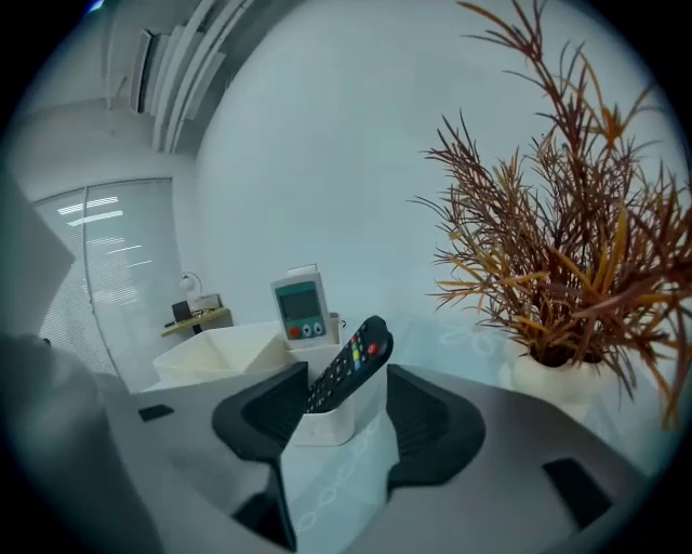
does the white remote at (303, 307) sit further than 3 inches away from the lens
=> yes
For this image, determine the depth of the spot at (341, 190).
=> Close to 15.6 inches.
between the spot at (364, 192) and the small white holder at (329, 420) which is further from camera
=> The spot at (364, 192) is the more distant one.
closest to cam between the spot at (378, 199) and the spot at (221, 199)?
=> The spot at (378, 199) is in front.
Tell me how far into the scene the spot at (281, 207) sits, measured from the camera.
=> I'd estimate 21.4 inches.
